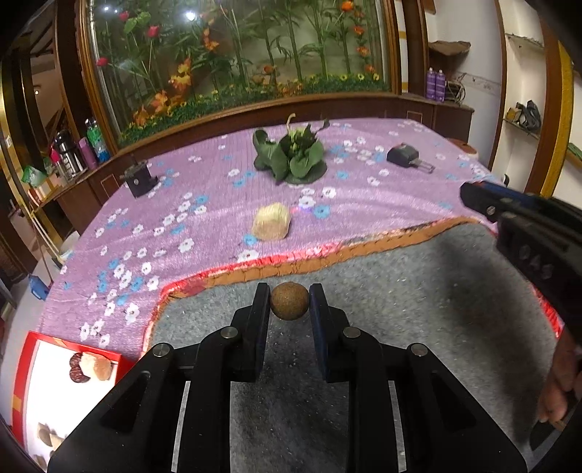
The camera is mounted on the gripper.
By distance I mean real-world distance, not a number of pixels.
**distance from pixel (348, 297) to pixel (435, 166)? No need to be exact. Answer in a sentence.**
The actual distance between pixel (348, 297) and pixel (435, 166) is close to 13 inches.

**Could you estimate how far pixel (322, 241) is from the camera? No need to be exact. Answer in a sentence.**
The distance between the lens and pixel (322, 241) is 9 inches.

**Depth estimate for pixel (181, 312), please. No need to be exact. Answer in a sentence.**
Along the camera's viewing axis, pixel (181, 312) is 7 inches out.

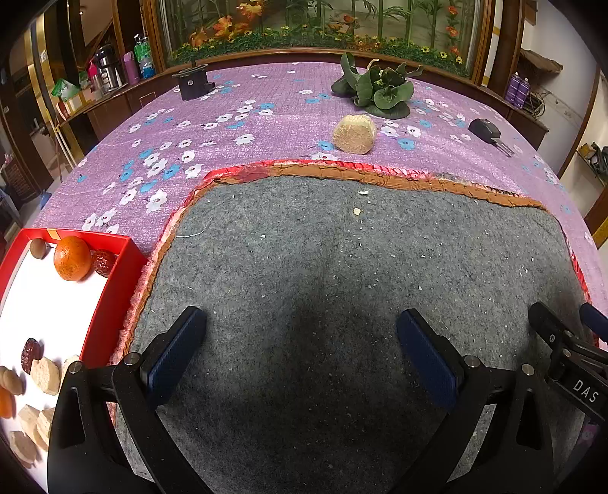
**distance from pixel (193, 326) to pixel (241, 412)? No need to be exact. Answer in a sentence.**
The actual distance between pixel (193, 326) and pixel (241, 412) is close to 2 inches.

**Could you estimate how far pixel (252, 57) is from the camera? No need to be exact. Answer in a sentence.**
The distance between the lens and pixel (252, 57) is 34 inches.

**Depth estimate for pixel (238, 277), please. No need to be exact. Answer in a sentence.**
Along the camera's viewing axis, pixel (238, 277) is 5 inches out.

